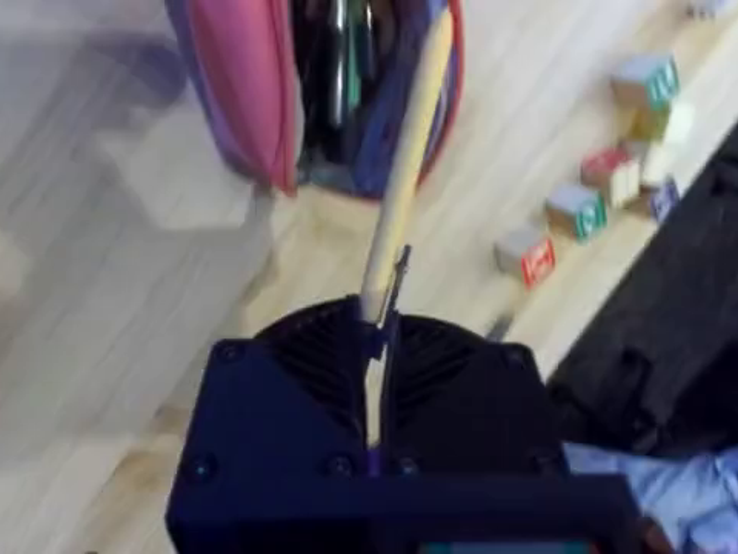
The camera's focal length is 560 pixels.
Out of the surface at (39, 234) and the surface at (415, 242), the one further from the camera is the surface at (415, 242).
Between the surface at (732, 253) and the surface at (588, 188), the one more in the foreground is the surface at (588, 188).
The distance from the surface at (732, 253) to the surface at (588, 188) is two thousand five hundred forty-eight millimetres.
Comparing the surface at (42, 170) and the surface at (151, 482), the more distant object is the surface at (151, 482).
Seen from the camera, the surface at (234, 317) lies at a depth of three hundred forty-four millimetres.
A straight line from the surface at (39, 234) to the surface at (234, 317) would be one hundred fifteen millimetres long.
